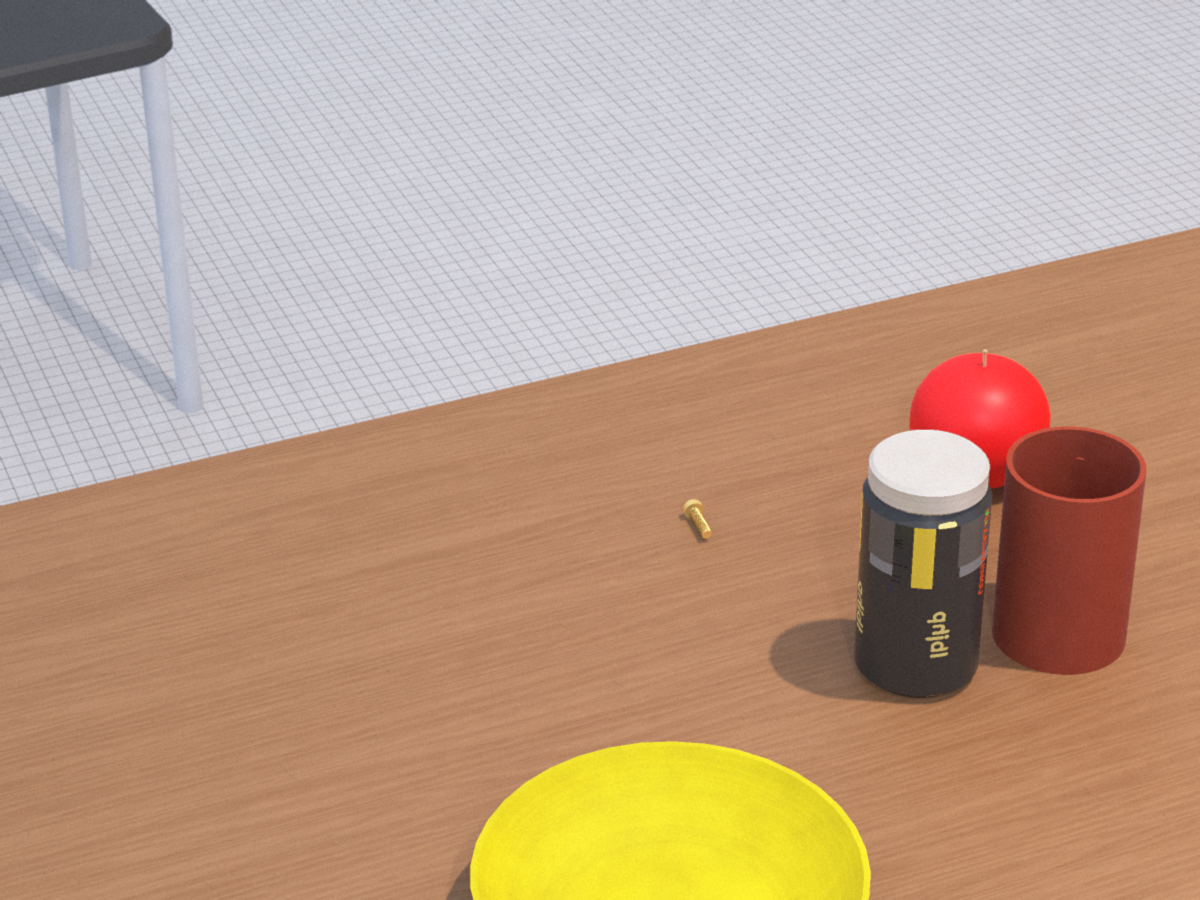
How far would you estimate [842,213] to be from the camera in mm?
3369

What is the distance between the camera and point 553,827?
4.244 feet

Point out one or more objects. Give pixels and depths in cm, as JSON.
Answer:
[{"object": "jar", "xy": [922, 563], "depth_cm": 134.9}, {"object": "mug", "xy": [1067, 549], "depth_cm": 137.5}]

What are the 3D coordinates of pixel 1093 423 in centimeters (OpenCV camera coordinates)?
(30.3, -1.6, 162.8)

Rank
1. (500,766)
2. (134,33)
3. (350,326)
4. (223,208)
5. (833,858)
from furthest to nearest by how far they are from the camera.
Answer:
(223,208) > (350,326) > (134,33) > (500,766) > (833,858)

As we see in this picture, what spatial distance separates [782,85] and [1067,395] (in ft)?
6.85

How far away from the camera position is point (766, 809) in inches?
51.18

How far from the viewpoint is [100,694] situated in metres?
1.42

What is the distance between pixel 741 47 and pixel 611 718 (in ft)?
8.26

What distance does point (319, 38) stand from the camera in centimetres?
384.0

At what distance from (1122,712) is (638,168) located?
2.16 metres

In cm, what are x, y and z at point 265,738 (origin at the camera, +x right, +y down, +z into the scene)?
(-17.5, 15.1, 138.2)

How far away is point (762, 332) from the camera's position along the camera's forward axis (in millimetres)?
1725

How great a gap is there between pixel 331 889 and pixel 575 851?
0.12 m

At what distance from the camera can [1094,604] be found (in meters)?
1.40

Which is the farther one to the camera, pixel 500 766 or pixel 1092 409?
pixel 1092 409

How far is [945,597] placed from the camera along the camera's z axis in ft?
4.47

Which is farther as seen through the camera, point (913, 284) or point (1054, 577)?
point (913, 284)
